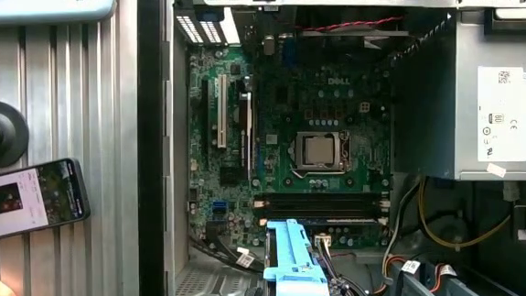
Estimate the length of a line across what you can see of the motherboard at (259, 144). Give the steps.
Actual span ≈ 24.2 cm
Edges: (189, 144), (389, 144)
Span in the image = 389 - 189 = 200 px
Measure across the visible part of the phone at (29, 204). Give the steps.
Actual span ≈ 7.7 cm
Edges: (22, 169), (35, 229)
Span in the image = sqrt((35 - 22)^2 + (229 - 169)^2) = 61 px
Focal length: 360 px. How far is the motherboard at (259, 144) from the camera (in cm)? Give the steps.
Distance = focal length * actual span / span in the image = 360 * 24.2 / 200 = 43.6 cm
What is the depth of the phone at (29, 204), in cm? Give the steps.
Distance = focal length * actual span / span in the image = 360 * 7.7 / 61 = 45.4 cm
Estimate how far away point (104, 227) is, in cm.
45.7
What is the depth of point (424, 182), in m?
0.424
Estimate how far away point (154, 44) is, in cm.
28.1
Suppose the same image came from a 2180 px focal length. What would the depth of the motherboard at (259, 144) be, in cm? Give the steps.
Distance = focal length * actual span / span in the image = 2180 * 24.2 / 200 = 263.8 cm
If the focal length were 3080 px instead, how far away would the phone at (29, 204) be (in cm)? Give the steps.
Distance = focal length * actual span / span in the image = 3080 * 7.7 / 61 = 388.8 cm
